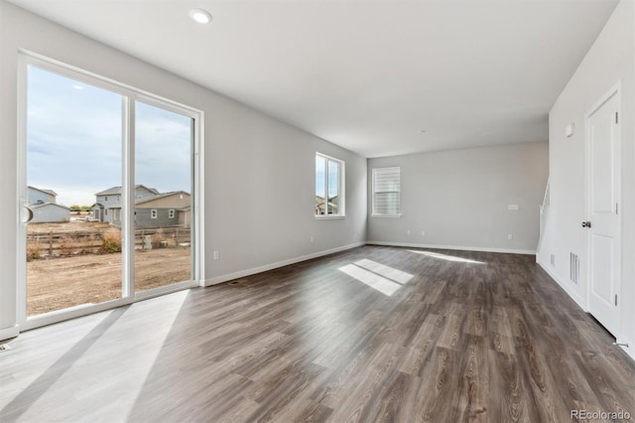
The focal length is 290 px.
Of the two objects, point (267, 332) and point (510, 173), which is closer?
point (267, 332)

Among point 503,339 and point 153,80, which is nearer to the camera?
point 503,339

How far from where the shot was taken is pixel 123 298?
3107 mm

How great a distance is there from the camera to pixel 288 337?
2.34 meters

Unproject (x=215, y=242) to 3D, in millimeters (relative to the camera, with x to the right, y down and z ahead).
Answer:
(-1416, 435, 4066)

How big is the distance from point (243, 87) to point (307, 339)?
325cm

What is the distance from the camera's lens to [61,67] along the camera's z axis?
268 centimetres

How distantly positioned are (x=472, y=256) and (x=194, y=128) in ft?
20.1

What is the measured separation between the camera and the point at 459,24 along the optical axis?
101 inches

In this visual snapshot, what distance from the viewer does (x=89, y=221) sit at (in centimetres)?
291

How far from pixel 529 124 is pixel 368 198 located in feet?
14.4

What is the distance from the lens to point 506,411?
146 cm

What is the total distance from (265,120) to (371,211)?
16.1 ft

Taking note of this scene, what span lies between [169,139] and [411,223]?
664cm

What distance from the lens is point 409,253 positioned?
22.7 ft

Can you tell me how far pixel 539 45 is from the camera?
289cm

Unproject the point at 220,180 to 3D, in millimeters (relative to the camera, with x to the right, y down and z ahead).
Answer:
(-1374, -444, 4148)

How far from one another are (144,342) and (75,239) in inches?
53.9

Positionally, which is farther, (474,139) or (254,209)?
(474,139)

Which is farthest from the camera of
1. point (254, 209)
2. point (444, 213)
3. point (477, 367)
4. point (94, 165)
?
point (444, 213)

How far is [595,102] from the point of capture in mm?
2789

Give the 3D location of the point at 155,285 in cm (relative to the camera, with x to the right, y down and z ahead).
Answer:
(-193, 88, 348)

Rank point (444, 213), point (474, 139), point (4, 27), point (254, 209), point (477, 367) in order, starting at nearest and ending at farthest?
point (477, 367) → point (4, 27) → point (254, 209) → point (474, 139) → point (444, 213)
